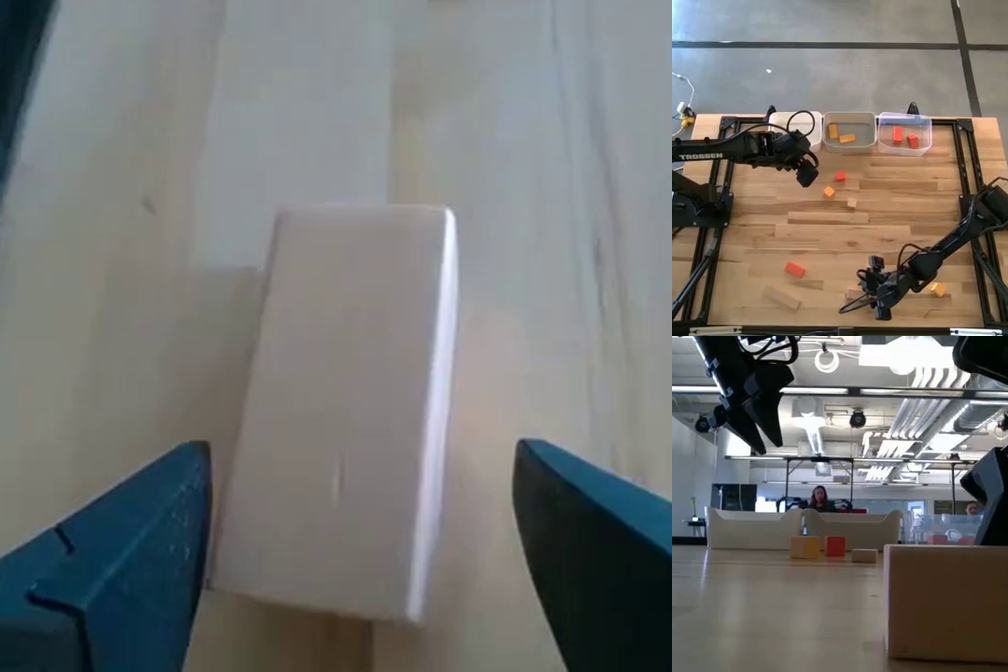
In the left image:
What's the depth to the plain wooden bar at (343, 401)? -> 0.099 metres.
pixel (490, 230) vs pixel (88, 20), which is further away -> Pixel (88, 20).
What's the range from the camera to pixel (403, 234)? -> 0.107 metres.
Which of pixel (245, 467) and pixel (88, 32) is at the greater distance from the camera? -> Pixel (88, 32).
